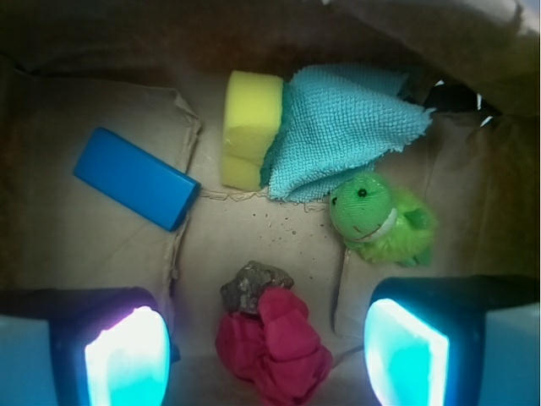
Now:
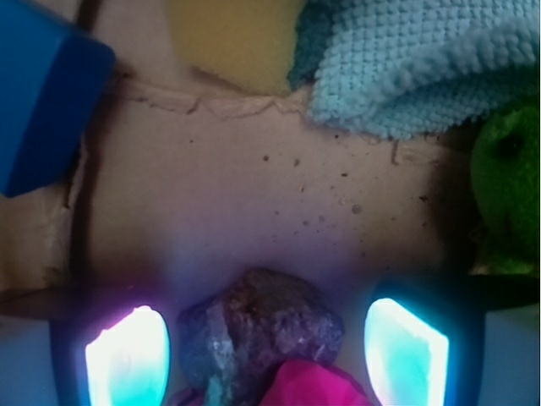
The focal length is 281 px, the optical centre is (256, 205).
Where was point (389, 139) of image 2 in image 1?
[300, 202]
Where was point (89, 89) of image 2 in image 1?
[194, 194]
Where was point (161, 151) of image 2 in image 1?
[213, 215]
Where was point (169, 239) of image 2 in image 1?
[217, 251]
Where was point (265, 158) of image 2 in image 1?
[254, 214]
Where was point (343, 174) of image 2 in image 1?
[286, 218]
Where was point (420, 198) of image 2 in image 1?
[320, 225]
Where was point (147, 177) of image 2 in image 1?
[208, 225]
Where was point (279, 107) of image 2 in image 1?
[257, 195]
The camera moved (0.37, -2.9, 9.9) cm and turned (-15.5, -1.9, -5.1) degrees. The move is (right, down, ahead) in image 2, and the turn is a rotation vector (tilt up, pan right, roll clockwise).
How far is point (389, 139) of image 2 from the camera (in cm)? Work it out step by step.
Match in image 1: (300, 202)
Lens distortion: small
Corrected for the turn = (300, 202) rotated by (15.5, 1.9, 5.1) degrees = (315, 128)
Shift in x = 315 − 389 = -74 px
Pixels from centre = 315 − 256 = 59 px
Depth = (focal length × move right − pixels from centre × move ahead) ÷ shift = (281 × 0.37 − 59 × 9.9) ÷ (-74) = (103.97 − 584.1) ÷ (-74) = -480.13 ÷ (-74) = 6.5 cm
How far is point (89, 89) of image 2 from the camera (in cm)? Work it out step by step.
Match in image 1: (194, 194)
Lens distortion: too large to triangulate
Depth ≈ 4.8 cm
